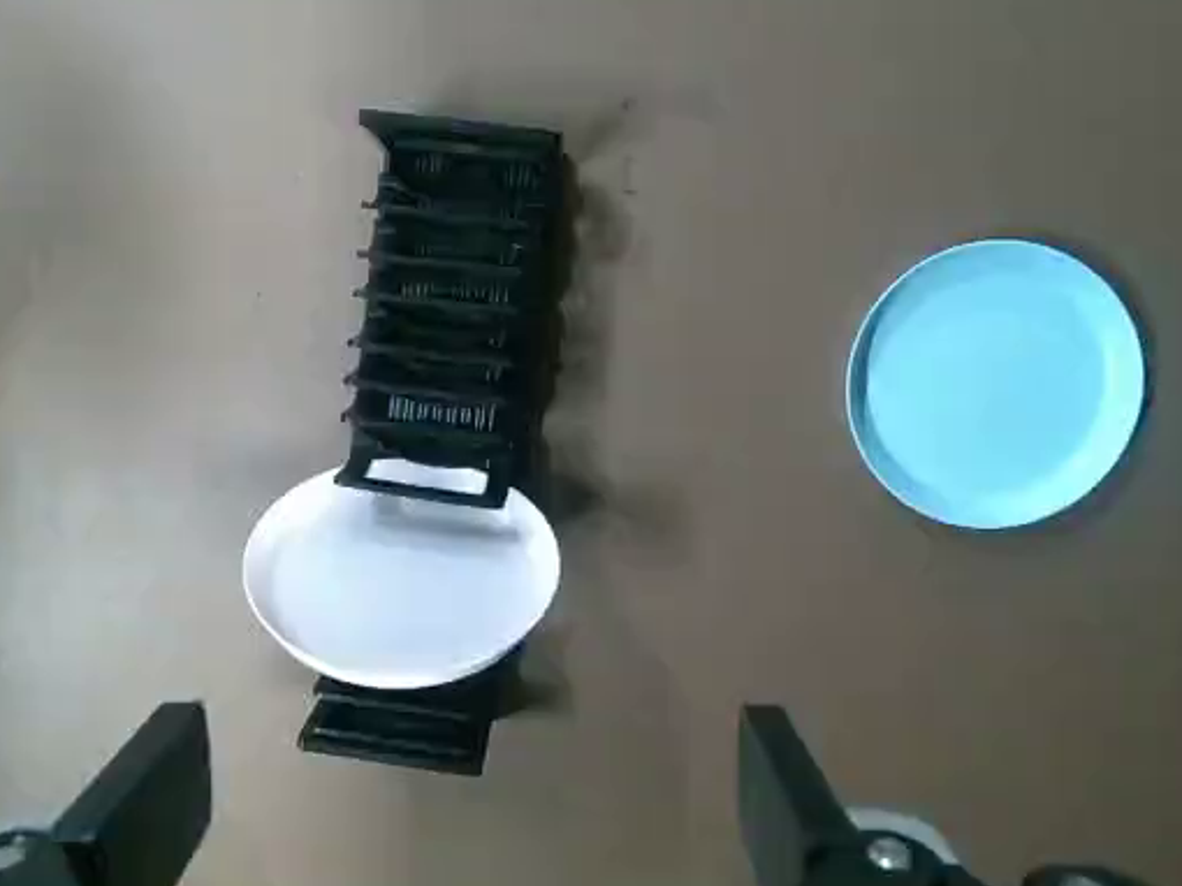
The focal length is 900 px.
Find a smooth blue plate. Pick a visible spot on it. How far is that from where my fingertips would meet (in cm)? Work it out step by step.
Where the fingertips would meet: at (479, 712), depth ~ 15.6 cm
Smooth blue plate: at (995, 383), depth ~ 58.5 cm
Ahead = object depth - fingertip depth = 58.5 - 15.6 = 42.9 cm
Right of the fingertips ~ 31.4 cm
Down from the fingertips ~ -6.4 cm
Straight-line distance = sqrt(ahead**2 + right**2 + down**2) = sqrt(42.9**2 + 31.4**2 + (-6.4)**2) = 53.5 cm
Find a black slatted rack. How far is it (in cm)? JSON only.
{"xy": [457, 281], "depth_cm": 56.7}
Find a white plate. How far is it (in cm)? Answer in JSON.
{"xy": [399, 585], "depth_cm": 54.3}
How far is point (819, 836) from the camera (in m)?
0.10
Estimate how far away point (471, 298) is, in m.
0.57
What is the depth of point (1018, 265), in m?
0.57
